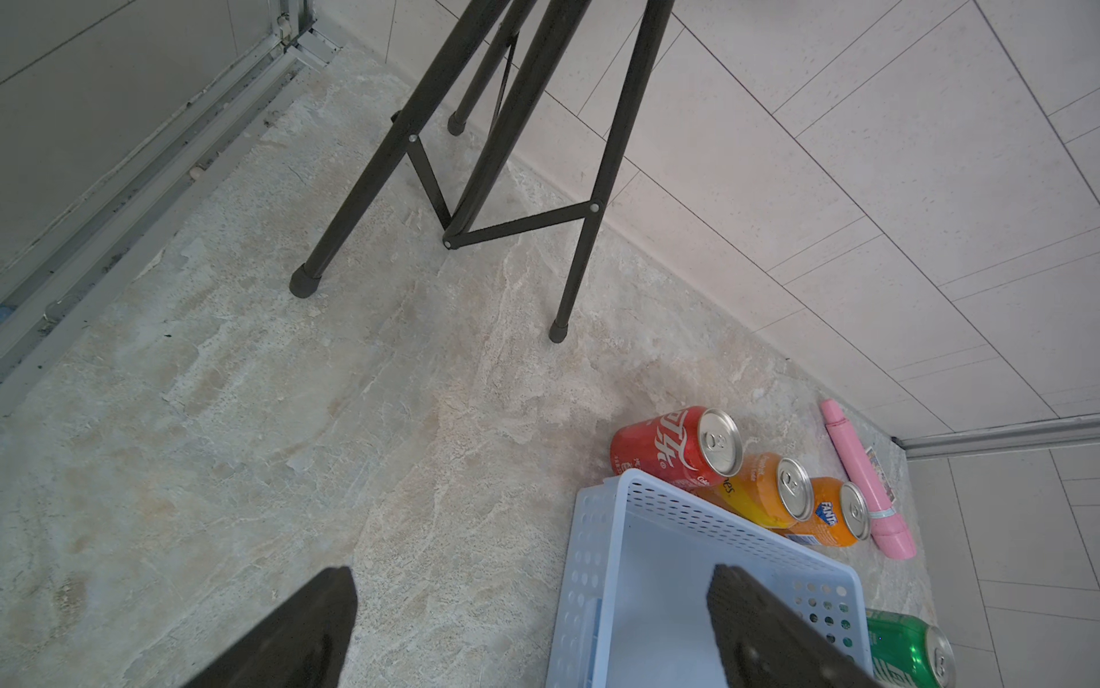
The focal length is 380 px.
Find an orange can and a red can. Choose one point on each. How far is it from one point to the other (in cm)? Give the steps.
Orange can: at (769, 491), depth ≈ 33.9 cm
Red can: at (685, 445), depth ≈ 31.3 cm
Offset across the image ≈ 9.5 cm
Depth offset = 33.9 - 31.3 = 2.6 cm
Straight-line distance = sqrt(offset across the image^2 + depth offset^2) = sqrt(9.5^2 + 2.6^2) = 9.8 cm
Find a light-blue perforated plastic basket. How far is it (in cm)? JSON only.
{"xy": [651, 538], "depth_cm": 39.0}
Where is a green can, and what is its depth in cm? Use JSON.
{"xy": [911, 648], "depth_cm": 37.9}
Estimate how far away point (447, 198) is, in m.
0.40
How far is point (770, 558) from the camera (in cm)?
42.2
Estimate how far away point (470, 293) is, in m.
0.38
